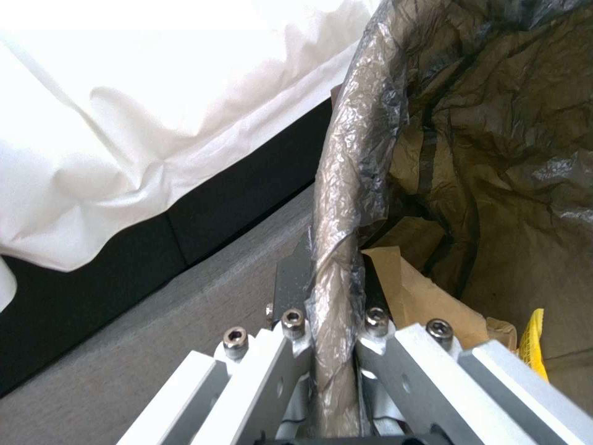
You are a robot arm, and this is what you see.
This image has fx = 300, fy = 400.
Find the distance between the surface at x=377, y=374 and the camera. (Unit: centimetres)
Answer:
9.5 centimetres
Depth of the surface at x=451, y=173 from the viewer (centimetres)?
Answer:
20.4 centimetres
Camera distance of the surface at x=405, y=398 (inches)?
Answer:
3.3 inches
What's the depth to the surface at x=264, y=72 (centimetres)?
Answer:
31.8 centimetres
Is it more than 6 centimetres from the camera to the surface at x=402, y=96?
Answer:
yes
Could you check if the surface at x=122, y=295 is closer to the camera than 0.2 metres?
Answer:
no
